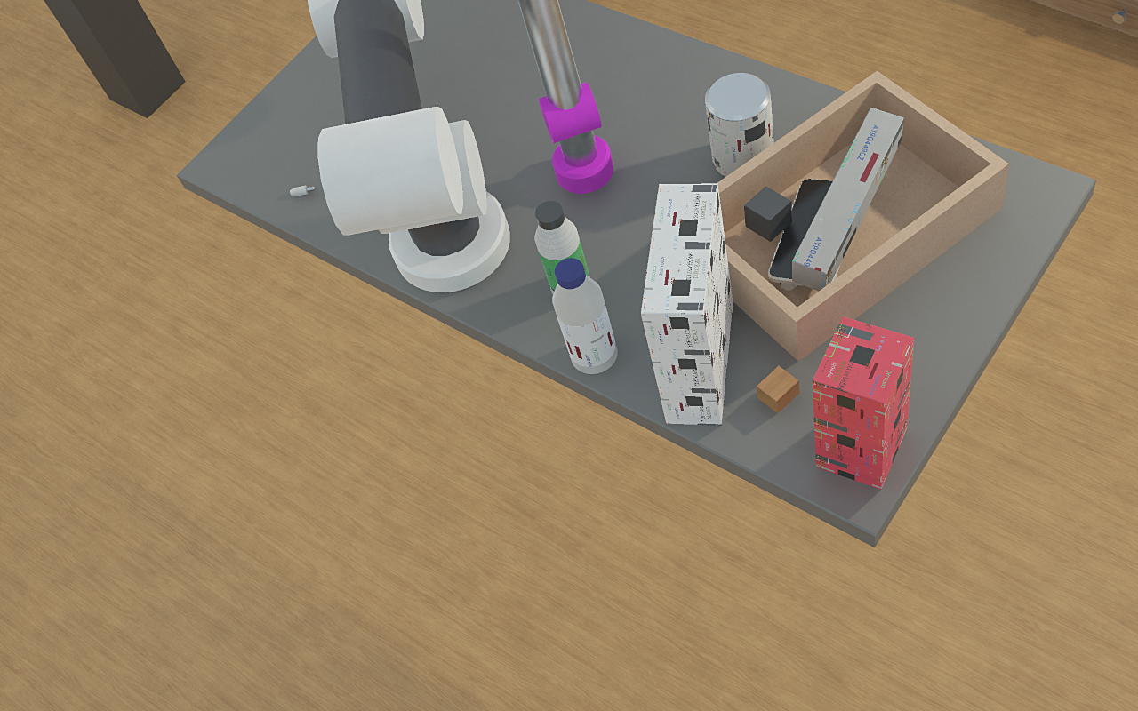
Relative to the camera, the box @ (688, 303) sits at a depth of 1.2 m.
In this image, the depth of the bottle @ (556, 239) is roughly 1.4 m.
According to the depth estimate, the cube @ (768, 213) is 1.4 m from the camera.
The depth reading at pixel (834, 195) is 1.4 m.
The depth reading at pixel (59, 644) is 2.4 m.
